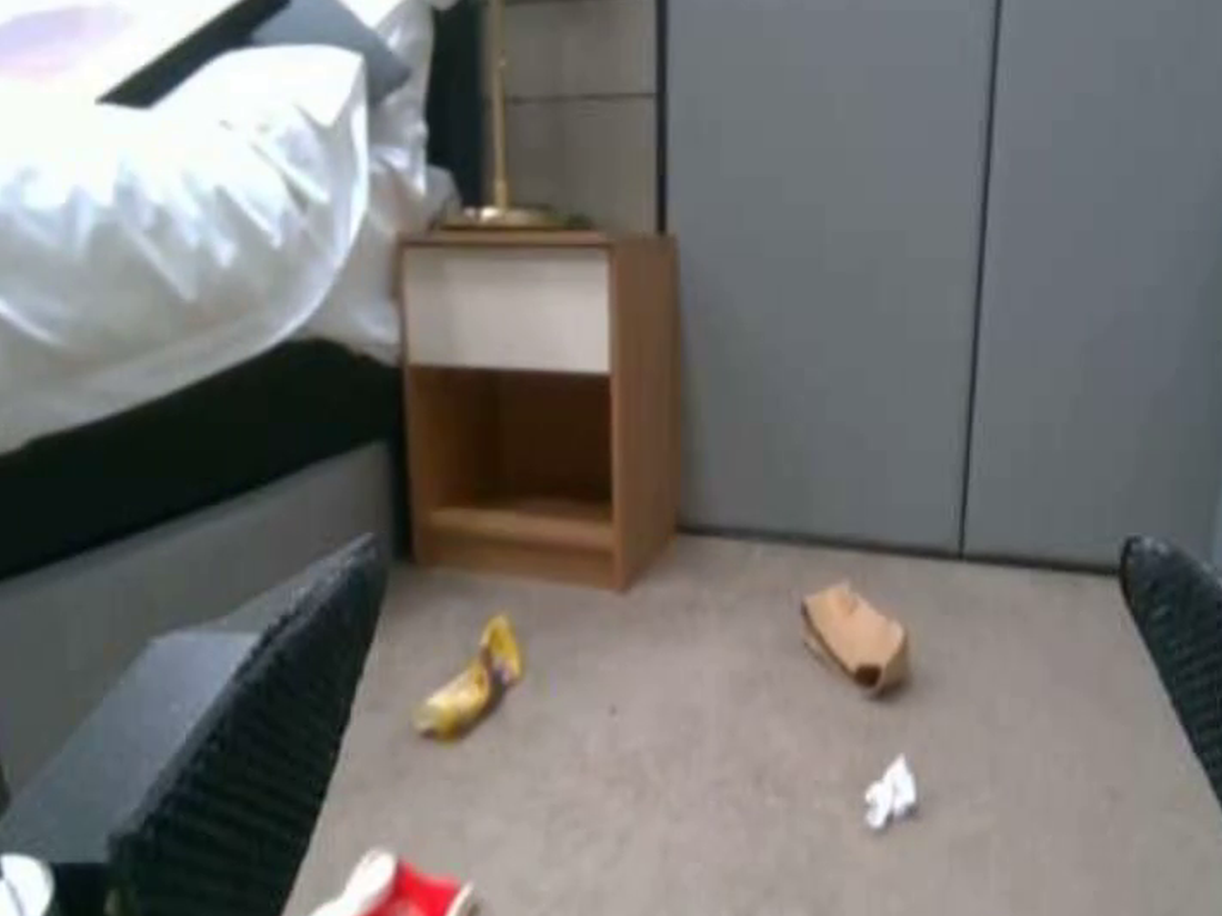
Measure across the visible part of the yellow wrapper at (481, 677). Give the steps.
True size ≈ 15.5 cm
Edges: (433, 736), (515, 637)
Size in the image = √((515 - 433)² + (736 - 637)²) = 129 px
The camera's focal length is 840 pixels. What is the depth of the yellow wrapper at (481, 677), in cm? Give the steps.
Depth = focal length × true size / size in the image = 840 × 15.5 / 129 = 100.9 cm
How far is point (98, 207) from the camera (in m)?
0.811
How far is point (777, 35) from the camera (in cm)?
140.7
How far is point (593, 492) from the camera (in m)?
1.609
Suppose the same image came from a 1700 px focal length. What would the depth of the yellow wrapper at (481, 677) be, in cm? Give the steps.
Depth = focal length × true size / size in the image = 1700 × 15.5 / 129 = 204.3 cm
